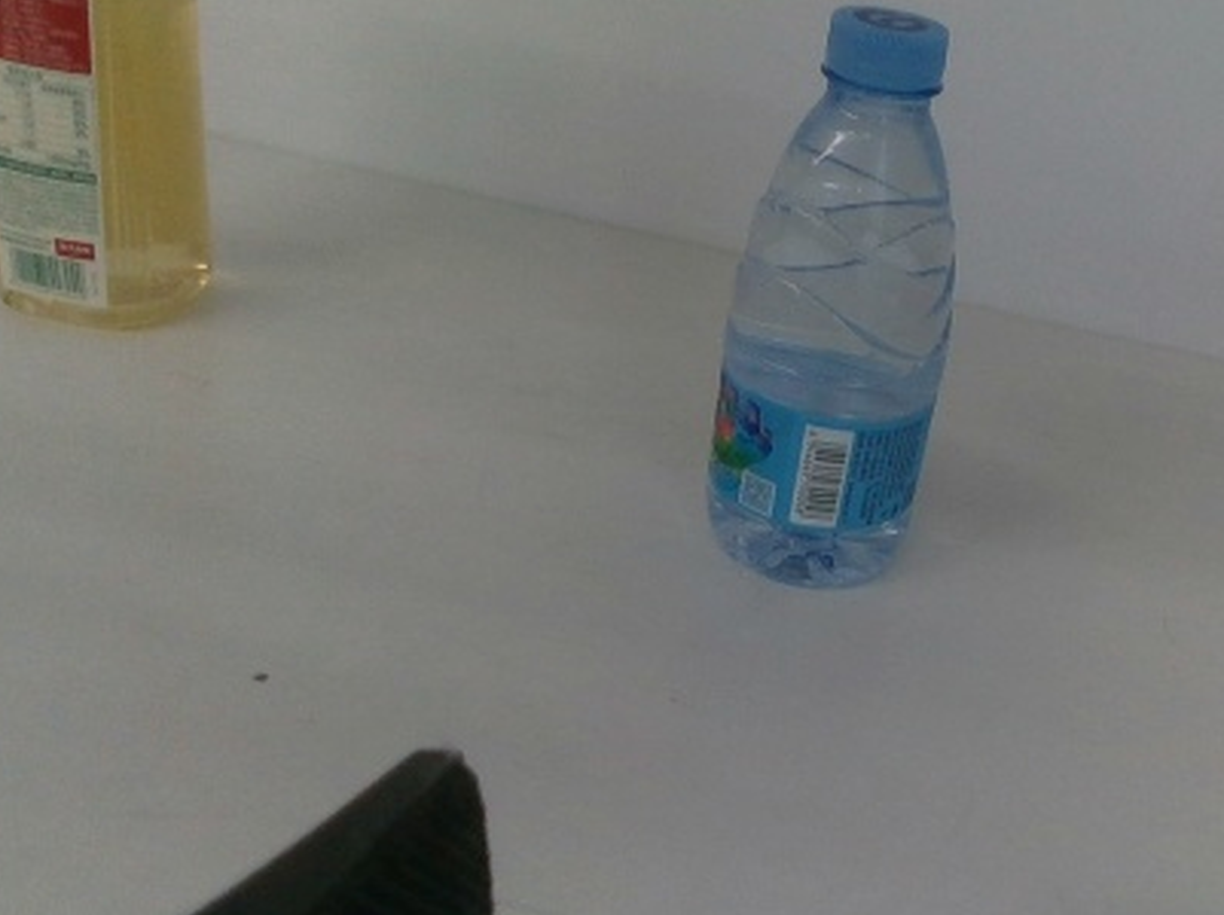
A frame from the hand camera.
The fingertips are 15 cm off the table.
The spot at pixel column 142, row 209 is 4 cm above the table.
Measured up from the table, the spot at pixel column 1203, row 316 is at 2 cm.
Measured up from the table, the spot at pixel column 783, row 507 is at 3 cm.
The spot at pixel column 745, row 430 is 5 cm above the table.
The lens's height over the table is 23 cm.
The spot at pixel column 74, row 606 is 0 cm above the table.
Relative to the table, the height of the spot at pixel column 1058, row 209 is 6 cm.
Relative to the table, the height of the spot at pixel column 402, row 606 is 0 cm.
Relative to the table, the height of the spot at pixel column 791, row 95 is 8 cm.
